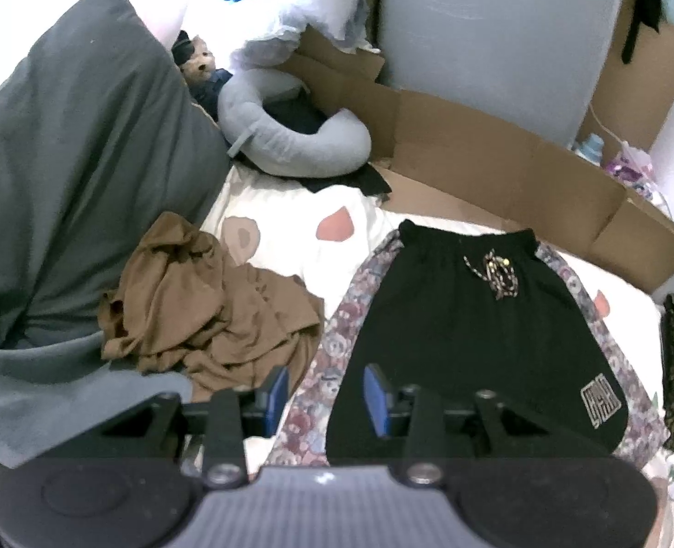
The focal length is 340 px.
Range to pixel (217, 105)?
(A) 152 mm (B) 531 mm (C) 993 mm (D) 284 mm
(B) 531 mm
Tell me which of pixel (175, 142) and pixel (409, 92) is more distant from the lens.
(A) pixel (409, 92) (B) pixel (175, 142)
(A) pixel (409, 92)
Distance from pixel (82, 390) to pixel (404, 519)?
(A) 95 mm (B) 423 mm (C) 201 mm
(B) 423 mm
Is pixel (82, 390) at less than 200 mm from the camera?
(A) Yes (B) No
(B) No
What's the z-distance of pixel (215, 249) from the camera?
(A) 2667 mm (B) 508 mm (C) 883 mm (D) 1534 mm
(B) 508 mm
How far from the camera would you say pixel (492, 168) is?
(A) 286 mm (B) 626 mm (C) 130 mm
(B) 626 mm
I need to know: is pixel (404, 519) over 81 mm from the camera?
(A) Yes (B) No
(B) No
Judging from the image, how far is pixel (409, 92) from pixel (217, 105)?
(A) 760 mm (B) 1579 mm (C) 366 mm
(C) 366 mm
